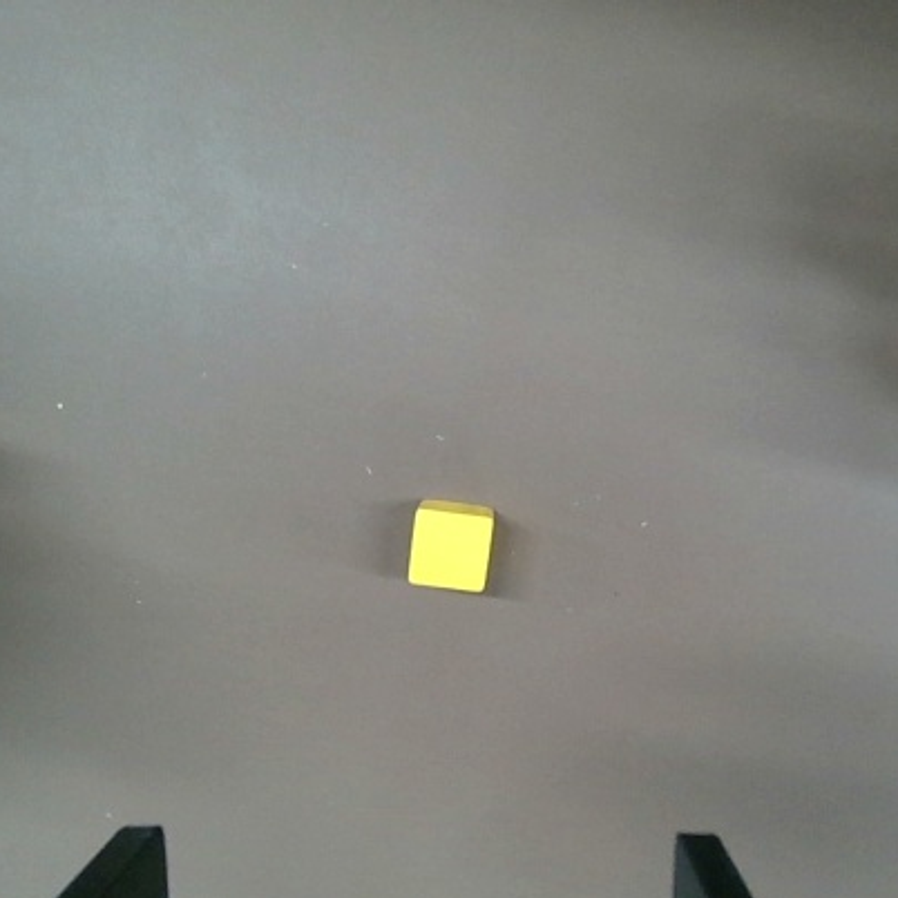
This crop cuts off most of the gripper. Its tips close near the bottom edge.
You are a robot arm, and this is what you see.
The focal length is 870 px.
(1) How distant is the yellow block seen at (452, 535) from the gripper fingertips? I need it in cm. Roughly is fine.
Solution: 39
